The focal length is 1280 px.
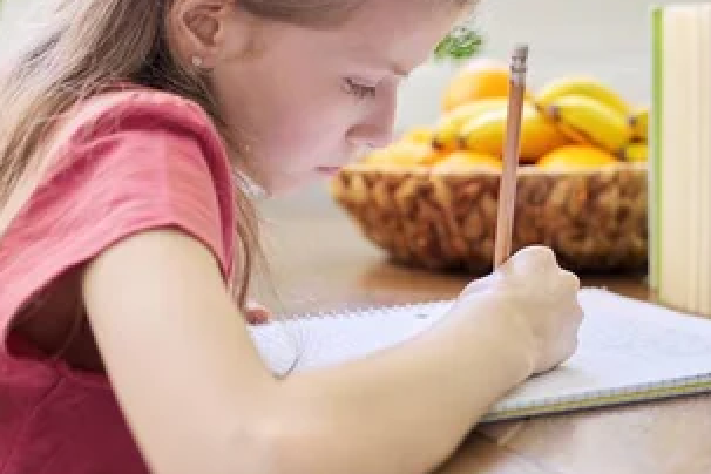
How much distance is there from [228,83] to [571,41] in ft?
3.91

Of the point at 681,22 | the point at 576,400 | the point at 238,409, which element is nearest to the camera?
the point at 238,409

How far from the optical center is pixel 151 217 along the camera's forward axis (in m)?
0.57

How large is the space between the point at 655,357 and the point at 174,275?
0.33m

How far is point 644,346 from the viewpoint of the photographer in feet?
2.63

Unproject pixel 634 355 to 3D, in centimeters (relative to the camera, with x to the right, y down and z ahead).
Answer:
(17, 7, 77)

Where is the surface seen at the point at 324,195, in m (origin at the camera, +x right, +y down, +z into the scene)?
(-0.04, -0.06, 1.78)

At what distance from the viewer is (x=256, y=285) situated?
1104 mm

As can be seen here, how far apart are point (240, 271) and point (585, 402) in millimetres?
307

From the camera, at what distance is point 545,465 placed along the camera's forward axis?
577 mm

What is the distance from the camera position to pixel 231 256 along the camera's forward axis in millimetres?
698

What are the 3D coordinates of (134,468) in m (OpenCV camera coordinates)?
(-0.12, 0.13, 0.73)

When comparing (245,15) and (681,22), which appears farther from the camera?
(681,22)

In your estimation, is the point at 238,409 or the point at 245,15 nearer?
the point at 238,409

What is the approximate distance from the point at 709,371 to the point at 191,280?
1.04ft

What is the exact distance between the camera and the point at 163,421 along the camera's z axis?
1.75 ft

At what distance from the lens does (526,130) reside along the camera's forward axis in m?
1.21

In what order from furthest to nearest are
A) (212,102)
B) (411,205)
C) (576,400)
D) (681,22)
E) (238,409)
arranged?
1. (411,205)
2. (681,22)
3. (212,102)
4. (576,400)
5. (238,409)

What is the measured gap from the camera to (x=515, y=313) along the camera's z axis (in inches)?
27.8

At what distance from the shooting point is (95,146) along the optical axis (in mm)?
628

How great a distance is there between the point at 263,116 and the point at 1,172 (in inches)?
6.9

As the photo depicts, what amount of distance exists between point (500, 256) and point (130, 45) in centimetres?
27

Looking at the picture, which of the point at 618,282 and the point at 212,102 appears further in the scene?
the point at 618,282
